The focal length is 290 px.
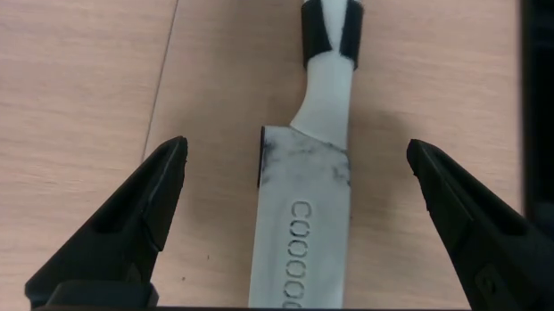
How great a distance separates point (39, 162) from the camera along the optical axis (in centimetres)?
17.5

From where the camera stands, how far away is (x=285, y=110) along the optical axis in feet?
0.546

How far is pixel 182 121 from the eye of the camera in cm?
16.8

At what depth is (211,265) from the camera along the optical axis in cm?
16.5

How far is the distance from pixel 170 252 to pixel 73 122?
9.9 cm

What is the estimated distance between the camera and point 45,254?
0.554 feet

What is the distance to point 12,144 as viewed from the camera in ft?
0.581

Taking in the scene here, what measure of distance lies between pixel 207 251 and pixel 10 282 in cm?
11.8

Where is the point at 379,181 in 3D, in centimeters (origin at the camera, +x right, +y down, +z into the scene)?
(5.7, 1.4, 16.2)

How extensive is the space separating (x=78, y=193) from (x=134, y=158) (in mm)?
39

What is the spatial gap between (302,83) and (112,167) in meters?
0.124

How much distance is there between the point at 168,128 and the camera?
0.171 meters

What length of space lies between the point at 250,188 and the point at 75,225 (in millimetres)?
105

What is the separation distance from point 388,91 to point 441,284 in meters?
0.113

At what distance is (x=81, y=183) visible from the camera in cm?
17.3

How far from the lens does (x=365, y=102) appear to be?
0.547ft

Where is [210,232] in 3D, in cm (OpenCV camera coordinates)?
(-3.8, 4.4, 16.5)

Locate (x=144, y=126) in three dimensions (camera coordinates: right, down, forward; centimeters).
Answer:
(-7.9, -1.7, 17.4)
